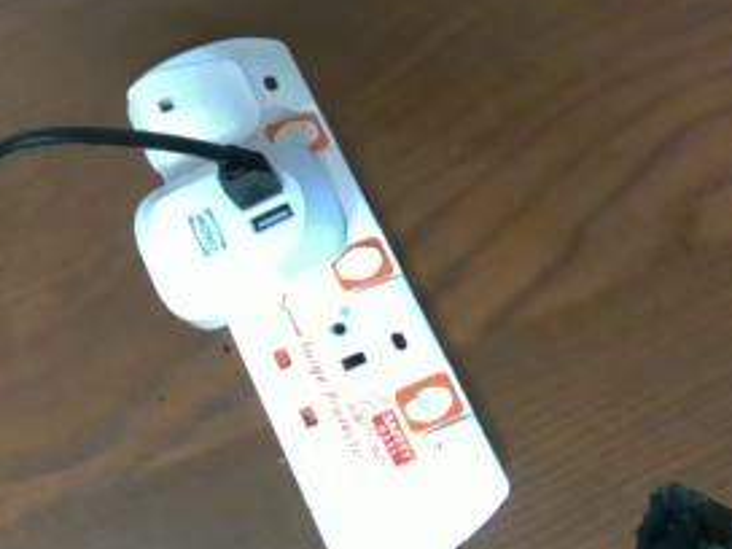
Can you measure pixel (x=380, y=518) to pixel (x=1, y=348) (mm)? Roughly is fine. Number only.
166
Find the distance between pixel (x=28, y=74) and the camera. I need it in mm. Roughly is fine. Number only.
366
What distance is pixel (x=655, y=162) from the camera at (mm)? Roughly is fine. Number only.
364
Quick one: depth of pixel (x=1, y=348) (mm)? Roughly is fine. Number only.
340
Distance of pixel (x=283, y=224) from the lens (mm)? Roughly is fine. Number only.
293
